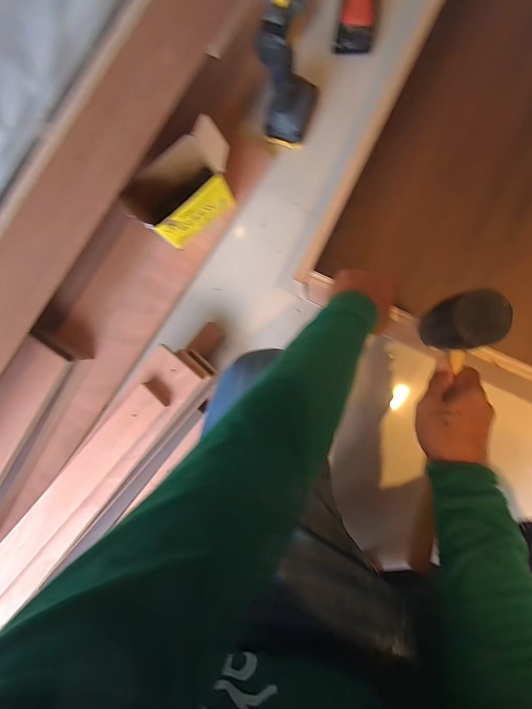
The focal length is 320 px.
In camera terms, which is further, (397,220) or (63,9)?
(397,220)

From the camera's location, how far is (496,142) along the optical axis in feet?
1.86

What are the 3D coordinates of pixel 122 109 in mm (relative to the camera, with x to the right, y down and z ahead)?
(-180, -306, 404)

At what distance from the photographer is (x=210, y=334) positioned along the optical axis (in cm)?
63.9

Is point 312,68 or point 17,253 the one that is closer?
point 17,253

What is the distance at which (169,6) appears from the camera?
38.8 cm

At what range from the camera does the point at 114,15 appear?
1.195 feet

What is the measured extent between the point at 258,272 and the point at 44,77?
0.40m

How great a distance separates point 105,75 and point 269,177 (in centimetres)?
32.1

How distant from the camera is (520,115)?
558 millimetres

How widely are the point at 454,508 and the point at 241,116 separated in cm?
75.7

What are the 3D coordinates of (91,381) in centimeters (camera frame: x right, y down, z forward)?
(-36.0, 5.5, 66.6)

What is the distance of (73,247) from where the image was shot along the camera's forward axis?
488 millimetres

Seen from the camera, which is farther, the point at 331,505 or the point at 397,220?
the point at 397,220

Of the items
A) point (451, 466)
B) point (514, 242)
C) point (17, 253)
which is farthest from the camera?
point (514, 242)

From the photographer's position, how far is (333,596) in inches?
12.96

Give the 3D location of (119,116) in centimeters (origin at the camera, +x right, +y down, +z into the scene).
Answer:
(-18.5, -30.0, 40.6)

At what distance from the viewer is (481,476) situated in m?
0.31

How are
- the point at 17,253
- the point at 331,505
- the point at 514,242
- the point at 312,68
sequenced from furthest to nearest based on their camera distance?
the point at 312,68, the point at 514,242, the point at 17,253, the point at 331,505

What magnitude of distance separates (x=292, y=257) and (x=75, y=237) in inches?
14.46

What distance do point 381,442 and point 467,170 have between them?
20.22 inches

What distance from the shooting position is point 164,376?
0.56 meters

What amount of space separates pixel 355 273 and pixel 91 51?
41.0 centimetres
